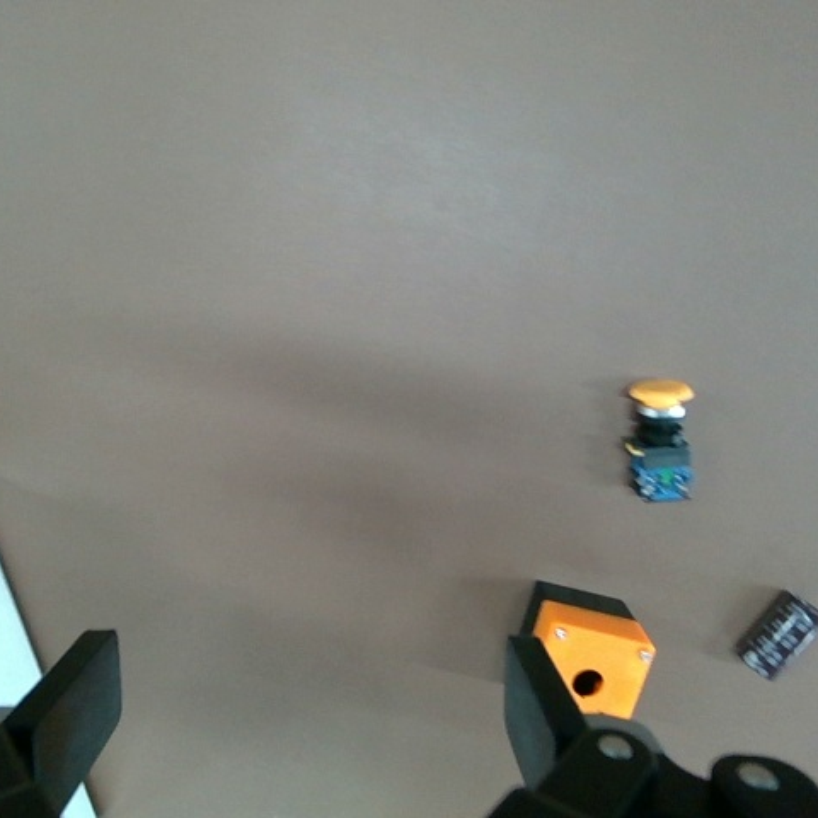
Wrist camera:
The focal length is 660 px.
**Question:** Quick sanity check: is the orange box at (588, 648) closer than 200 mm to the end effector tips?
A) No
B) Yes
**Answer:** A) No

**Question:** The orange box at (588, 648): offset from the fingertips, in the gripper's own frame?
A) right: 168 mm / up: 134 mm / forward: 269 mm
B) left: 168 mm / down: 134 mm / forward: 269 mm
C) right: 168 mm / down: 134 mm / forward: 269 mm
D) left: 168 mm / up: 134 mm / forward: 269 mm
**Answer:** C) right: 168 mm / down: 134 mm / forward: 269 mm

